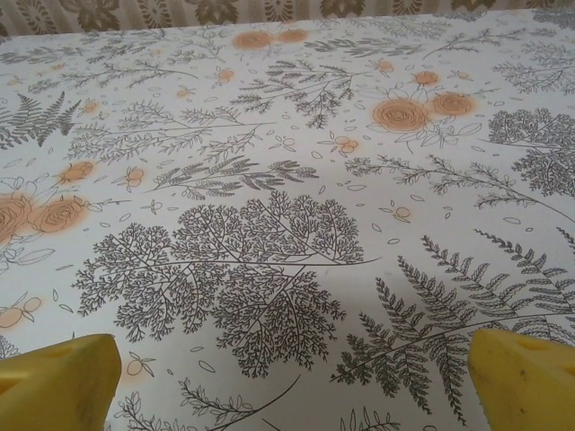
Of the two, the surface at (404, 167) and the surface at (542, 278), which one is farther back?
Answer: the surface at (404, 167)
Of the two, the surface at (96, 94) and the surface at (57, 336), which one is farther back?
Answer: the surface at (96, 94)
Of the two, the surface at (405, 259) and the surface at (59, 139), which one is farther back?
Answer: the surface at (59, 139)
